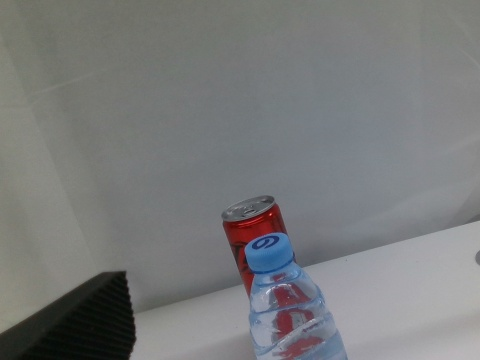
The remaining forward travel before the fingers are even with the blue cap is 6.3 inches.
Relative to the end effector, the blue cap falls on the left.
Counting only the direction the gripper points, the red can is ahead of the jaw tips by 11.0 inches.
